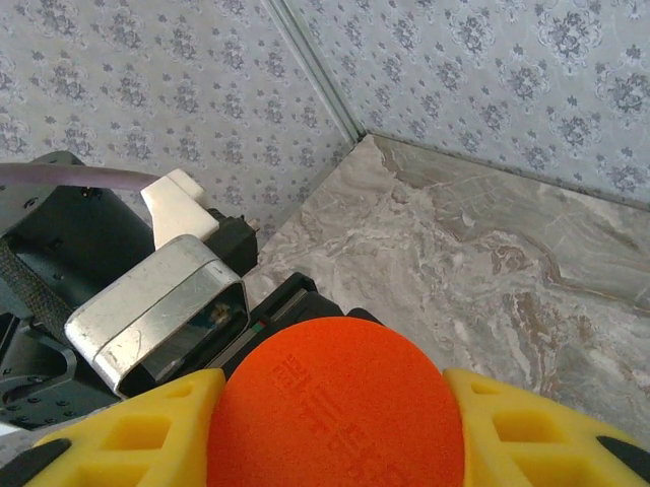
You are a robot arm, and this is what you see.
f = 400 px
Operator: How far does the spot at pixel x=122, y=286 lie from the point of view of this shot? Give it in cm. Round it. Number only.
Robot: 10
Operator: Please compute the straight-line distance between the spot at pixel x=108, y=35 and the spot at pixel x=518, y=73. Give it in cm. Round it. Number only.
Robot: 58
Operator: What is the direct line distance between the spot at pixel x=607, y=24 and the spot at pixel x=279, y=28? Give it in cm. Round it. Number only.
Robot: 54
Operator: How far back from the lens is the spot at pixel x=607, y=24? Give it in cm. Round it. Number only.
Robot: 37
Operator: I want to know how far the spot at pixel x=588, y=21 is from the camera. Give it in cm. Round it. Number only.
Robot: 38
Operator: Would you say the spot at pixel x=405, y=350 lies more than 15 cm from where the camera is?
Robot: no
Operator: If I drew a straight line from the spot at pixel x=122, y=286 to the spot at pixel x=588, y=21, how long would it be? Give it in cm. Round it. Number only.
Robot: 47
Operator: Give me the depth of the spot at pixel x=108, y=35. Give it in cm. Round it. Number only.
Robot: 59
